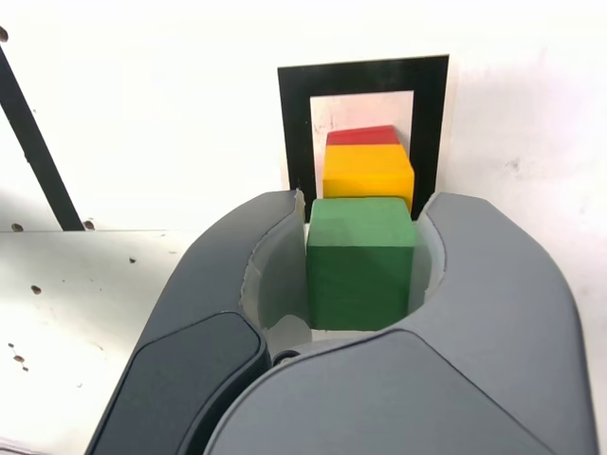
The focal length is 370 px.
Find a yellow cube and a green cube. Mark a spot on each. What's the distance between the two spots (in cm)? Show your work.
Yellow cube: at (358, 171), depth: about 16.5 cm
Green cube: at (342, 279), depth: about 12.9 cm
Difference in the image plane: about 4.5 cm
Depth difference = 16.5 - 12.9 = 3.6 cm
Total distance = sqrt(difference in the image plane^2 + depth difference^2) = sqrt(4.5^2 + 3.6^2) = 5.8 cm
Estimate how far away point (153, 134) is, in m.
0.246
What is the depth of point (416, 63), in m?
0.209
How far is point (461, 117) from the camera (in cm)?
22.1
